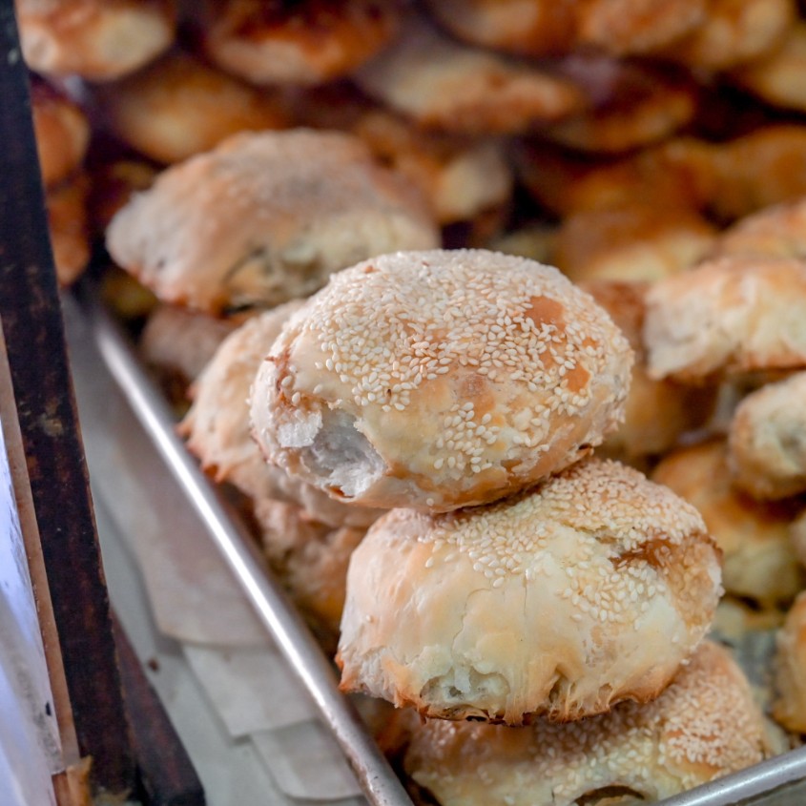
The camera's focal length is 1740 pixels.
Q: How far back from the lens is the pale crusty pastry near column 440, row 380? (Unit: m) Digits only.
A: 0.421
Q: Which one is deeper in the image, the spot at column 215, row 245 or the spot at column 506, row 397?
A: spot at column 215, row 245
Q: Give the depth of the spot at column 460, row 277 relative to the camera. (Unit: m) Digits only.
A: 0.451
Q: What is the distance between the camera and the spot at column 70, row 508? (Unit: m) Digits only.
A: 0.412
